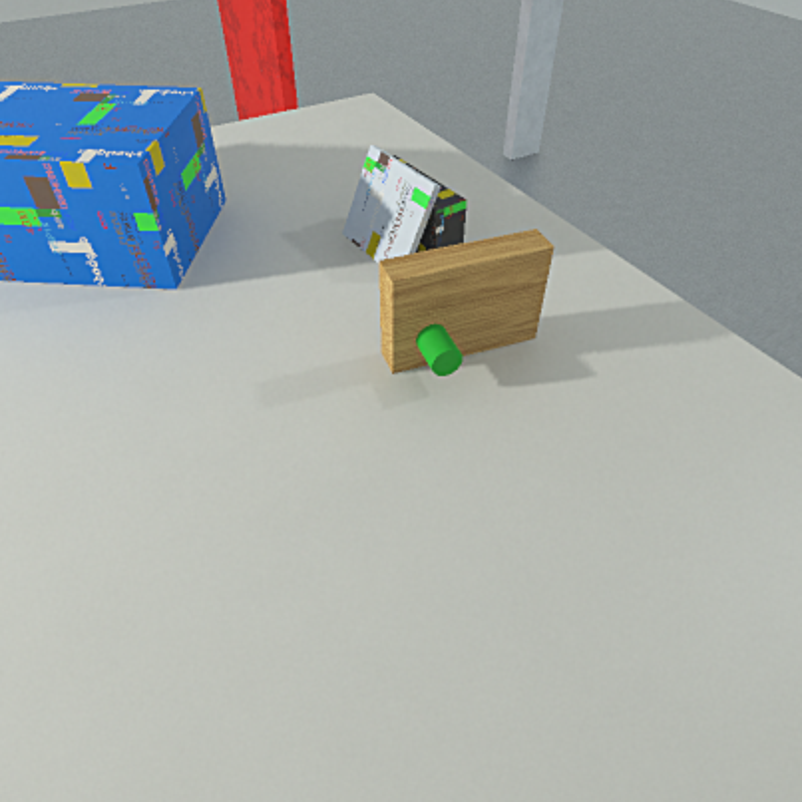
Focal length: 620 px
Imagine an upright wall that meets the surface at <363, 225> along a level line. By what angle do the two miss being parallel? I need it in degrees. 25
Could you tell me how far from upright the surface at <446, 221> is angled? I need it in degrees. 0
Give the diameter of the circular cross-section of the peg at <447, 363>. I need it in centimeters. 2.3
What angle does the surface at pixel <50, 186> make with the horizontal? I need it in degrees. 90
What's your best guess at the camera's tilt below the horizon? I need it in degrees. 45
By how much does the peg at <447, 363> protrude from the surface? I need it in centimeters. 2.9
